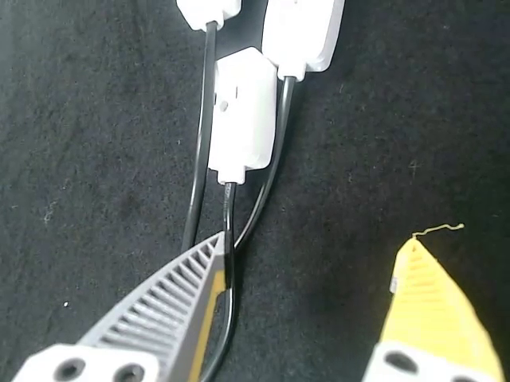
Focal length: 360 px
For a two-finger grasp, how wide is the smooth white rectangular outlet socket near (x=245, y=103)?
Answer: 2.7 cm, roughly.
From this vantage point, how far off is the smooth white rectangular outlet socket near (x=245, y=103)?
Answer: Roughly 15.2 cm from the viewpoint.
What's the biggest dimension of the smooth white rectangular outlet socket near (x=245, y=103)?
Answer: Probably 5.8 cm.
